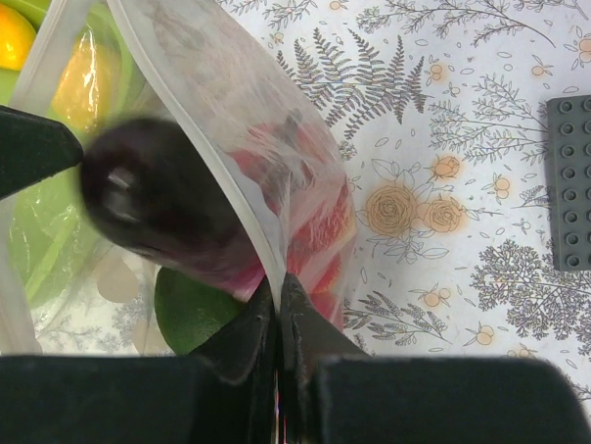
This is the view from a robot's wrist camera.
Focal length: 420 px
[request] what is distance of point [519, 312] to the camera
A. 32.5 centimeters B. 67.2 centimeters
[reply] A.
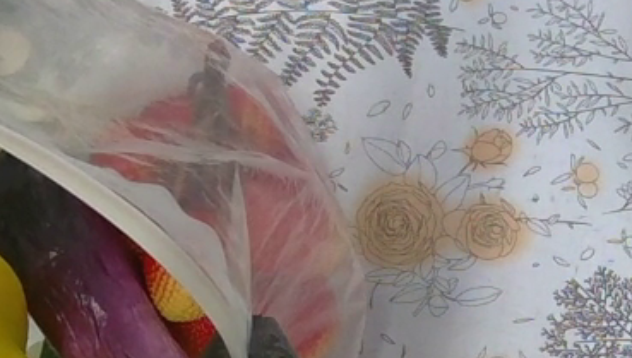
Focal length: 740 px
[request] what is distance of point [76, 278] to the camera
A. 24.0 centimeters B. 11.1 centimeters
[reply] A.
